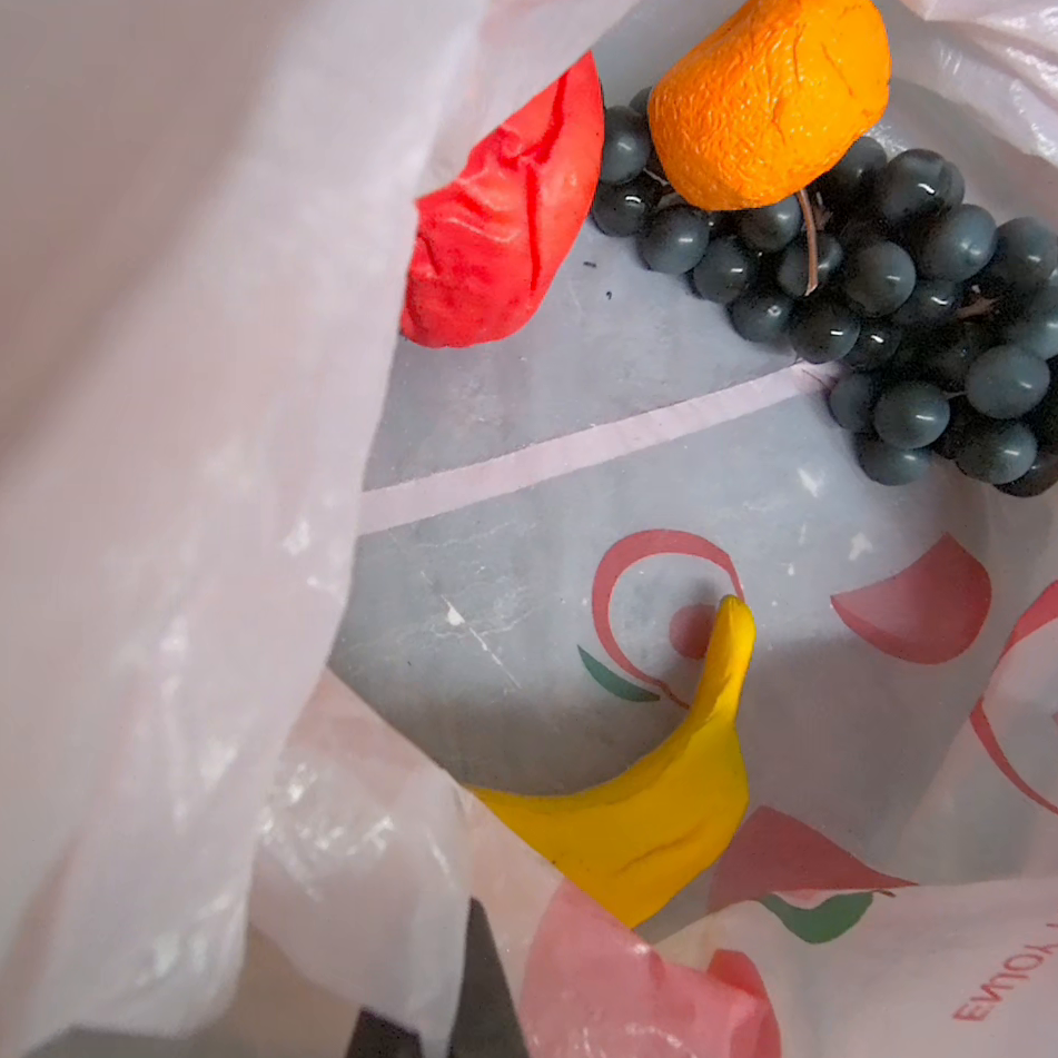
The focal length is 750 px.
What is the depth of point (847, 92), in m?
0.17
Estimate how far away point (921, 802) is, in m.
0.20
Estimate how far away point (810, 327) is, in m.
0.22
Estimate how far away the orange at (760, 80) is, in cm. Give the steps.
Actual size ~ 4.1 cm
Edge pixels: (716, 30), (833, 164)
Apparent size = sqrt((833 - 716)**2 + (164 - 30)**2) = 178 px
Distance = focal length * actual size / apparent size = 750 * 4.1 / 178 = 17.3 cm
